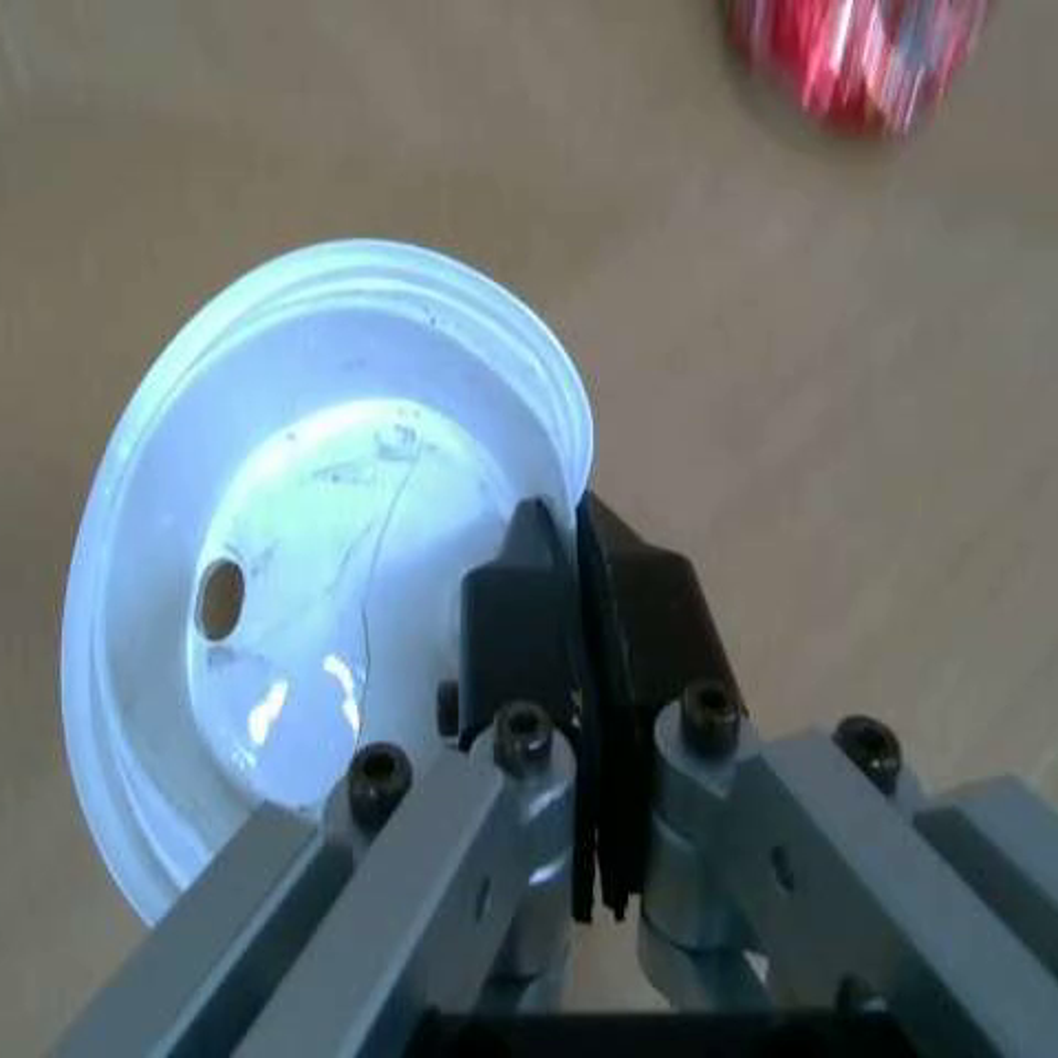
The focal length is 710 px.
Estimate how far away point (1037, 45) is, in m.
0.245
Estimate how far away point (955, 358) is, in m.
0.212
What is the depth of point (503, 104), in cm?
22.7
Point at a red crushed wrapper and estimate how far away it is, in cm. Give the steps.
Position in the image: (856, 45)
Endpoints: (746, 68), (959, 68)
Size in the image = 959 - 746 = 213 px
Physical size ≈ 6.3 cm
Distance from the camera = focal length · physical size / size in the image = 710 · 6.3 / 213 = 21.0 cm
